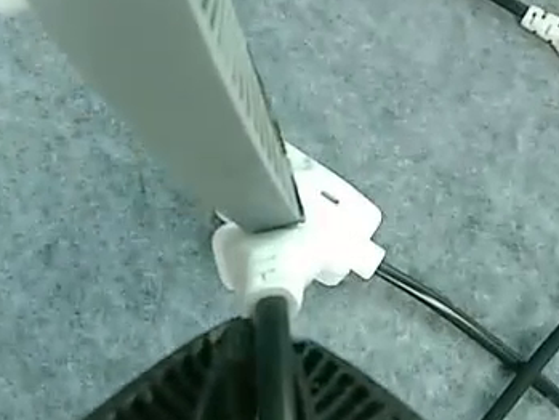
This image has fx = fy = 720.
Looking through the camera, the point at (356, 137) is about 260 mm away.
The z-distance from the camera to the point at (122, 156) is 249 mm.
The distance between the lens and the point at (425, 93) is 271 mm.
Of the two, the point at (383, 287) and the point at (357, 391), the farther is the point at (383, 287).
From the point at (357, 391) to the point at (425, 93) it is 183 mm.
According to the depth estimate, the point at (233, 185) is 126 mm from the camera.
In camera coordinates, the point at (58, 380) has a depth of 219 mm.
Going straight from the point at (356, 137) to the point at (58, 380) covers 128 mm.
